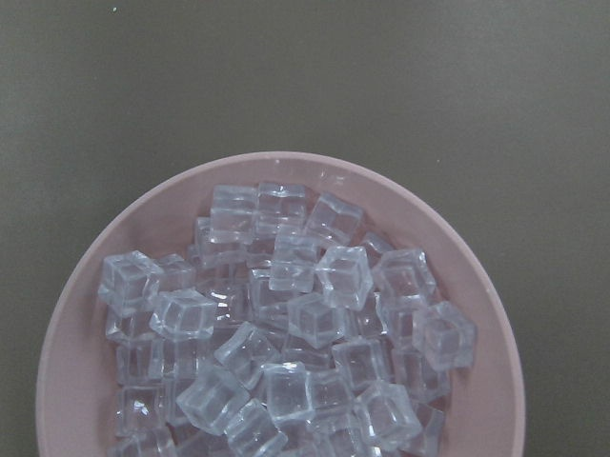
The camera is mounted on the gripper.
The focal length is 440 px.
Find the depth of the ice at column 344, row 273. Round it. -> about 9 in
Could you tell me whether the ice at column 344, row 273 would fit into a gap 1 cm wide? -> no
